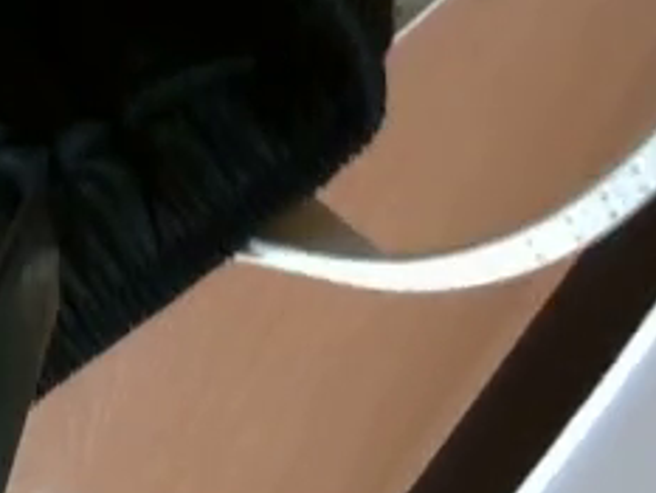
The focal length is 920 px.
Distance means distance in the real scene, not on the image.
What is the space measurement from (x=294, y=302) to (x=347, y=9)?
481mm

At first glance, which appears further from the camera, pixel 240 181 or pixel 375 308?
pixel 375 308

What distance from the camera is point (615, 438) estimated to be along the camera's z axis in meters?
0.664

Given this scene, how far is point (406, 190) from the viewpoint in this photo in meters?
0.641

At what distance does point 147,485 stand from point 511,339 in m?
0.303

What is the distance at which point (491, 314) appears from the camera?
71.2 centimetres

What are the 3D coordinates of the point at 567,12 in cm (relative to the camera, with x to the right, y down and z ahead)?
(16.7, -16.2, 63.8)

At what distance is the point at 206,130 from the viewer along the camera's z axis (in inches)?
7.02

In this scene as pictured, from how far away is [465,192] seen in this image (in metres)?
0.661

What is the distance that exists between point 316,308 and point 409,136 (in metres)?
0.138

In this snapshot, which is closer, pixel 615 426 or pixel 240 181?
pixel 240 181

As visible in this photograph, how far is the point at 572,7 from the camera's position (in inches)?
25.13

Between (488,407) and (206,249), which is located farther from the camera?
(488,407)

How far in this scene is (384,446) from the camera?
0.721 m

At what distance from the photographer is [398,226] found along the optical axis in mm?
644

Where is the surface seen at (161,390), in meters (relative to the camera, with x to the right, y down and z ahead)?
(-0.115, 0.101, 0.633)

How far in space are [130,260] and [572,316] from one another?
0.605 metres

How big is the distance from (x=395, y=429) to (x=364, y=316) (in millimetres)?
110

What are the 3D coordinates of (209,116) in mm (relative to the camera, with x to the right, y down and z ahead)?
(-23, -25, 179)

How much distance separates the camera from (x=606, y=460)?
0.663m

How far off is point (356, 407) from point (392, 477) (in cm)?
8.1
